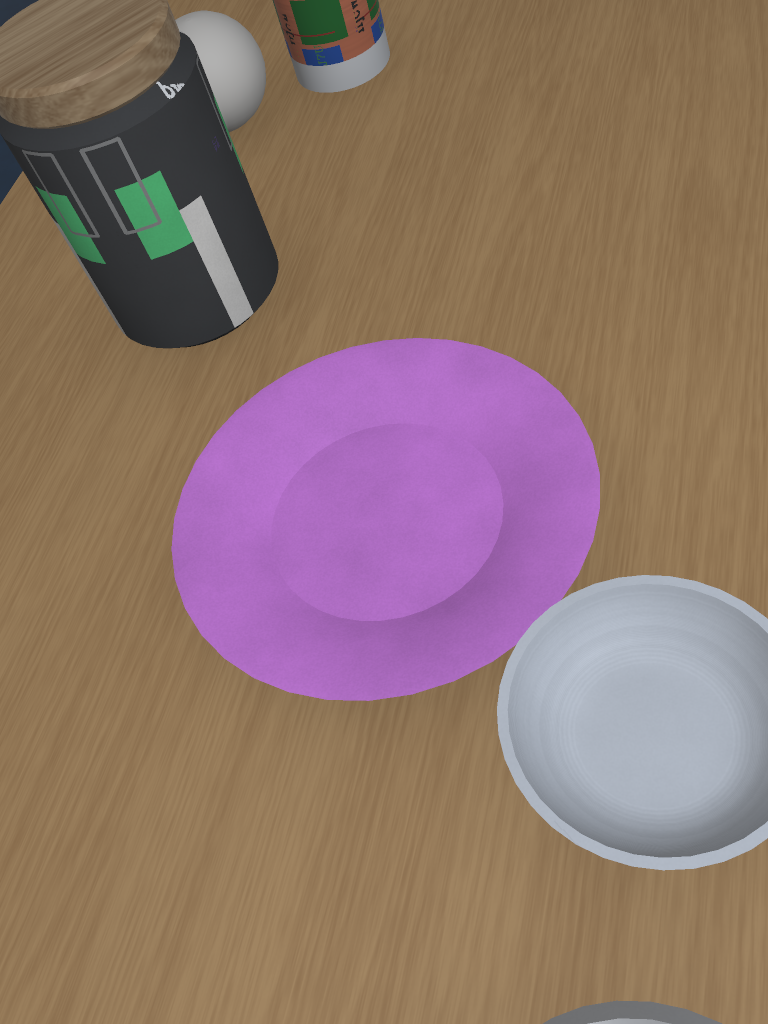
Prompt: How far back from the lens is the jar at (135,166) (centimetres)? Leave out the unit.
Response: 33.8

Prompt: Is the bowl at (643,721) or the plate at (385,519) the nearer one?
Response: bowl

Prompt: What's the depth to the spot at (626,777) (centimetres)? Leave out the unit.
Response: 26.7

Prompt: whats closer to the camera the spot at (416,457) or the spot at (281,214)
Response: spot at (416,457)

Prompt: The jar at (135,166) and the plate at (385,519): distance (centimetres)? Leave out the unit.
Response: 15.1

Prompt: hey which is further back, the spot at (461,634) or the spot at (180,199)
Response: spot at (180,199)

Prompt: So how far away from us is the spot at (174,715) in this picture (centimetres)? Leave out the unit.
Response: 31.4

